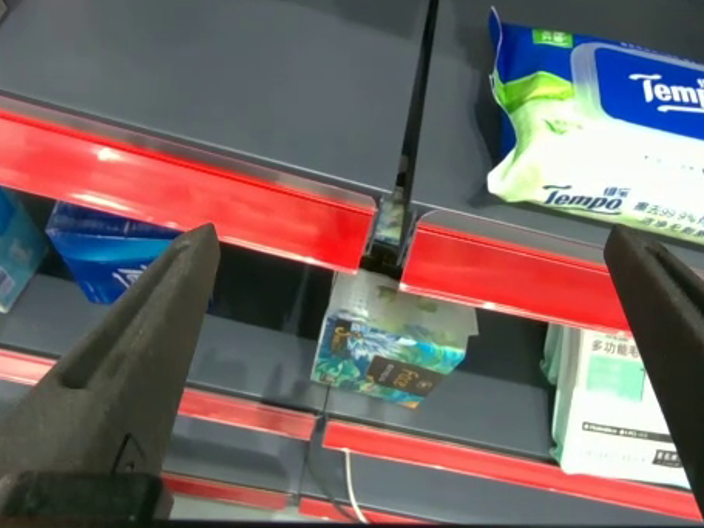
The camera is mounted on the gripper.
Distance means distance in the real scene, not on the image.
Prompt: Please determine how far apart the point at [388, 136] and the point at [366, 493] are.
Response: about 0.697m

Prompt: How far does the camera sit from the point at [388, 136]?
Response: about 0.278m

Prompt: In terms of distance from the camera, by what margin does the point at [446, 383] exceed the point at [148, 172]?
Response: about 0.409m

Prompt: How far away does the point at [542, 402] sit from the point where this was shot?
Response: about 0.665m

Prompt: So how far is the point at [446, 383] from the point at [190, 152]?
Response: about 0.508m

